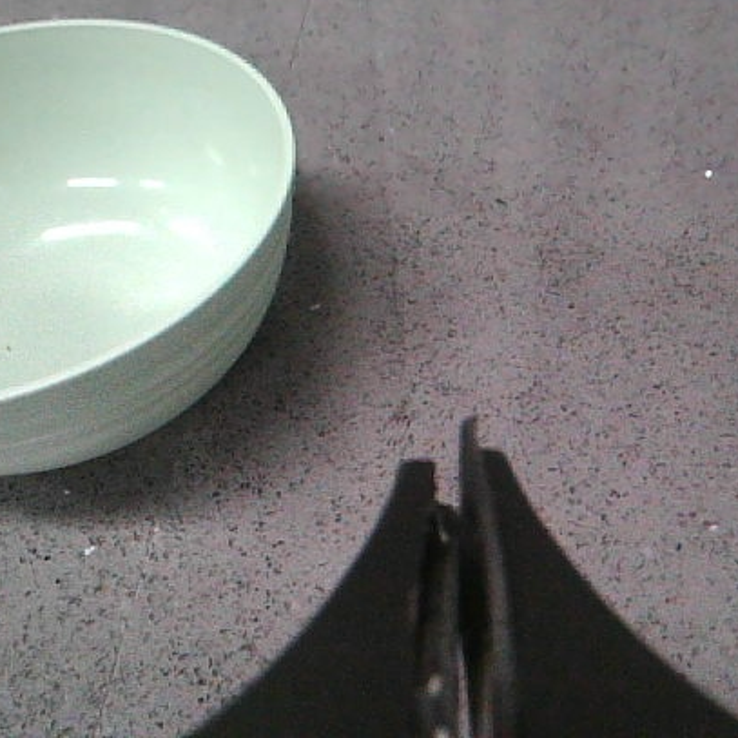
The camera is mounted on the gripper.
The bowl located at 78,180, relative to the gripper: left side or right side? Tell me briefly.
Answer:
Left, as far as I can tell.
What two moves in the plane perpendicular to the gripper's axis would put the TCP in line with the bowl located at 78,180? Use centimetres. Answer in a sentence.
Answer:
Move the gripper 16.4cm left and 2.6cm down.
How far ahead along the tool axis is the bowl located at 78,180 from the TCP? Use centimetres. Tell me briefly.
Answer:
Around 28.8cm forward.
